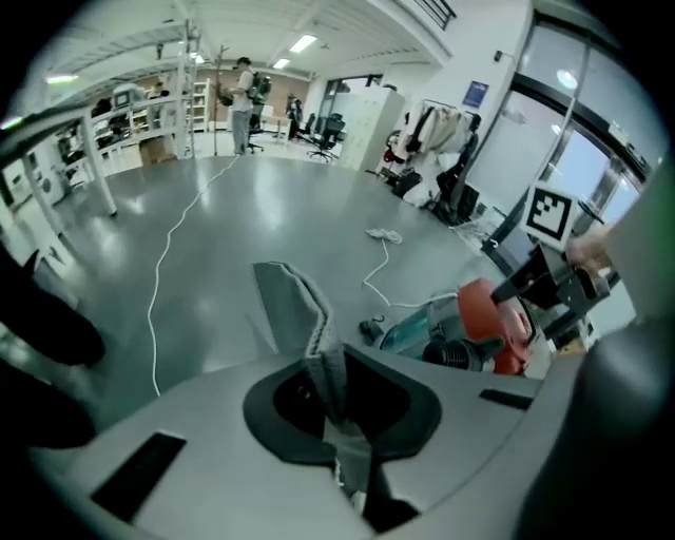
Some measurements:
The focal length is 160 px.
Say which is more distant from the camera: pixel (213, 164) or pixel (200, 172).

pixel (213, 164)

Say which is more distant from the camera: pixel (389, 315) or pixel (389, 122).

pixel (389, 122)

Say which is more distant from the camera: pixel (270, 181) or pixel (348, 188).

pixel (348, 188)

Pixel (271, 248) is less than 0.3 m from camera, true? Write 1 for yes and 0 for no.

0

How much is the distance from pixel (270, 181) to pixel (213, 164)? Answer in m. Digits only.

0.78

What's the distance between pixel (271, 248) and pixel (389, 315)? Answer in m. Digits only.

0.62

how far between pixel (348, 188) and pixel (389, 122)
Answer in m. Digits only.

2.13

